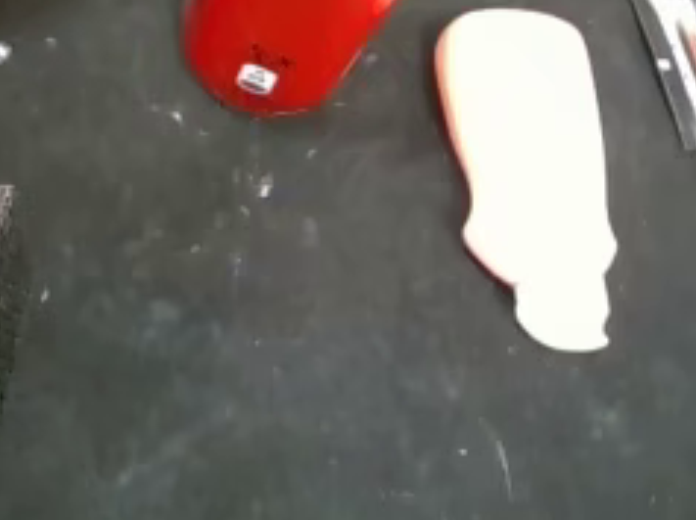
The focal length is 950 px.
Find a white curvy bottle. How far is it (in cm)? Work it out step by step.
Location: (512, 51)
Edge pixels: (504, 10), (560, 349)
Span in the image = √((560 − 504)² + (349 − 10)²) = 344 px
Actual span ≈ 11.6 cm
Depth = focal length × actual span ÷ span in the image = 950 × 11.6 ÷ 344 = 32.0 cm
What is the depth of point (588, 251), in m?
0.304
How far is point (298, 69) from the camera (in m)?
0.282
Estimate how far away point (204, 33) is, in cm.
28.7
